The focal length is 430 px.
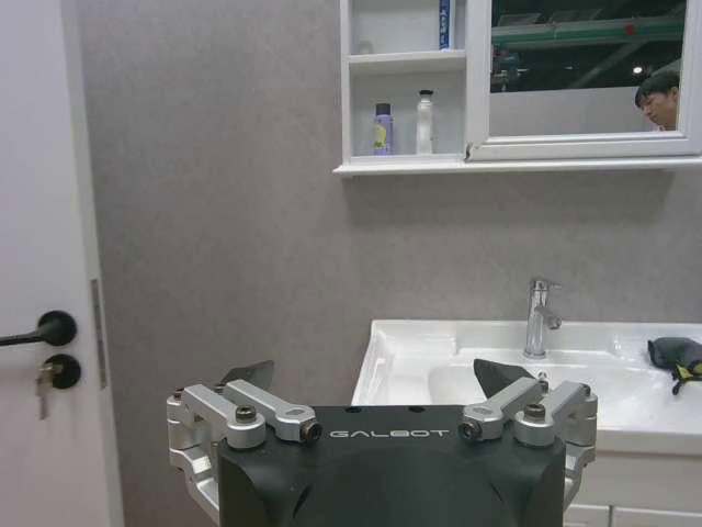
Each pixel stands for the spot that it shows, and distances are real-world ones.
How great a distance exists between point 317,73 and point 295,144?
6.72 inches

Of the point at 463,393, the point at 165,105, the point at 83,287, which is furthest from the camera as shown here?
the point at 165,105

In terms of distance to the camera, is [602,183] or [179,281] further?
[179,281]

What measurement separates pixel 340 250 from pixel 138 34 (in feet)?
2.344

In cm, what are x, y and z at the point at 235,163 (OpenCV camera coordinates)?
(-28.6, -25.7, 105.0)

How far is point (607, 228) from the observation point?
97.6 centimetres

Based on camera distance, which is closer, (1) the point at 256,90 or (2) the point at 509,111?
(2) the point at 509,111

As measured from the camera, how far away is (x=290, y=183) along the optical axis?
1044 millimetres

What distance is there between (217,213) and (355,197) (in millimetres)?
345

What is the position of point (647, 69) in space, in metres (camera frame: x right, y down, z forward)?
(0.590, -0.398, 0.857)

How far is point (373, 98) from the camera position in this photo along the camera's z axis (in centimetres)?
98.2

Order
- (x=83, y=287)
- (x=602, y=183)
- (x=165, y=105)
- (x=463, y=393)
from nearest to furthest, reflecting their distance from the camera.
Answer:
(x=83, y=287) < (x=463, y=393) < (x=602, y=183) < (x=165, y=105)

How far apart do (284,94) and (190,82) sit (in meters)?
0.235

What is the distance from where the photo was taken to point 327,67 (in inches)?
39.39

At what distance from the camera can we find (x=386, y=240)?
3.404ft

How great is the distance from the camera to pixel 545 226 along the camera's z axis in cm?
99.1

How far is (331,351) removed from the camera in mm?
1089

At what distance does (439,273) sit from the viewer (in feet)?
3.394

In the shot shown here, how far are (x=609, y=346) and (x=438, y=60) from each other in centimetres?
73.8

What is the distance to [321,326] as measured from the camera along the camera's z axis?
108.2 cm

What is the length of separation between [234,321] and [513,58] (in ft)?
2.870

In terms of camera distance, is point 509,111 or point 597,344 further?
point 597,344

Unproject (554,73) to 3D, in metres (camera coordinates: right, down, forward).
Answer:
(0.412, -0.401, 0.877)
